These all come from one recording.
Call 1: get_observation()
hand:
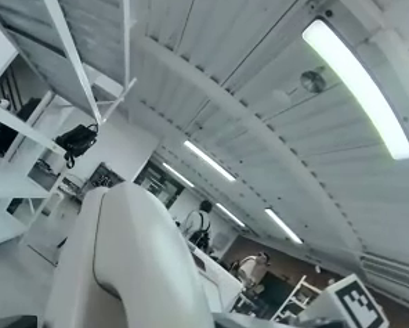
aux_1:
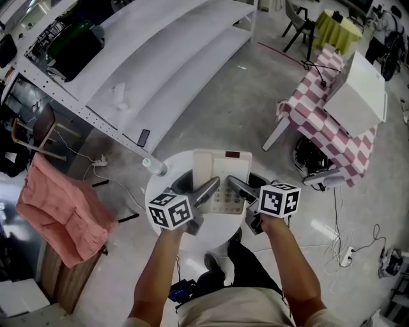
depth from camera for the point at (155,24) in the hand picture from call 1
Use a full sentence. Relative to the camera, the point at (155,24) in the hand picture from call 1 sits at a depth of 2.49 m.
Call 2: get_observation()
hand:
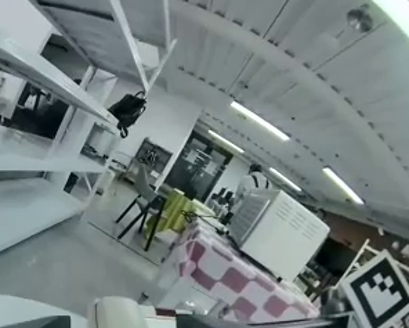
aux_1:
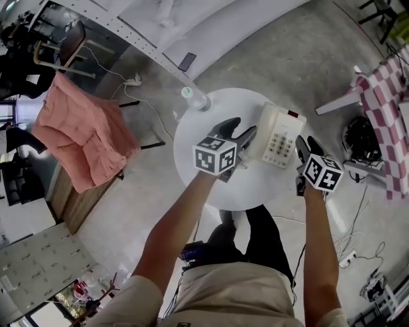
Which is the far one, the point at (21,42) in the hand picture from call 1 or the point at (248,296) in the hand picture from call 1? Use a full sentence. From the camera's viewpoint, the farther of the point at (21,42) in the hand picture from call 1 and the point at (248,296) in the hand picture from call 1 is the point at (248,296) in the hand picture from call 1.
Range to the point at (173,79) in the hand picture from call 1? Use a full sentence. The range from the camera to the point at (173,79) in the hand picture from call 1 is 3.38 m.
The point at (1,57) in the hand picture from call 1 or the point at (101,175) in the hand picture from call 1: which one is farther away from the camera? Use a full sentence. Depth comparison of the point at (1,57) in the hand picture from call 1 and the point at (101,175) in the hand picture from call 1: the farther is the point at (101,175) in the hand picture from call 1.
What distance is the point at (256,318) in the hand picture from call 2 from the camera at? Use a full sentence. The range from the camera to the point at (256,318) in the hand picture from call 2 is 0.65 m.
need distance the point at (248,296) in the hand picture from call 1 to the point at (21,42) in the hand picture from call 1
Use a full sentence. The distance of the point at (248,296) in the hand picture from call 1 from the point at (21,42) in the hand picture from call 1 is about 6.03 m.
